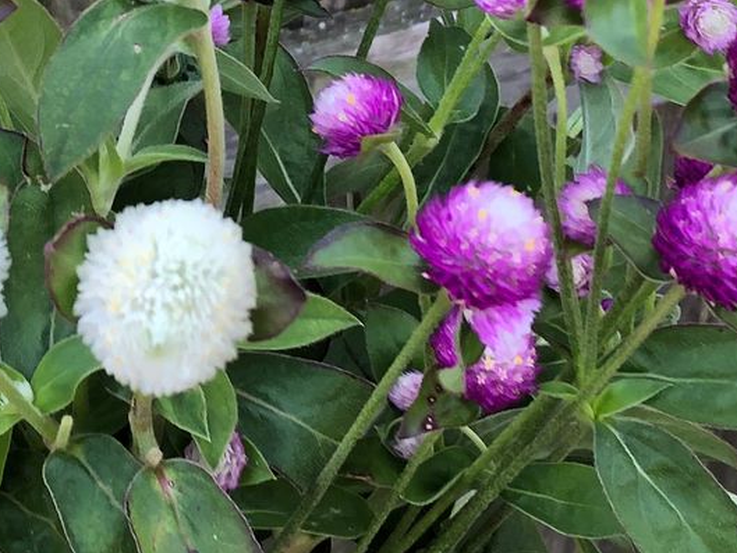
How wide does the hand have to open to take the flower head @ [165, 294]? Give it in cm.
3.4
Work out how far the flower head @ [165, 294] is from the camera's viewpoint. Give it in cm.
48.0
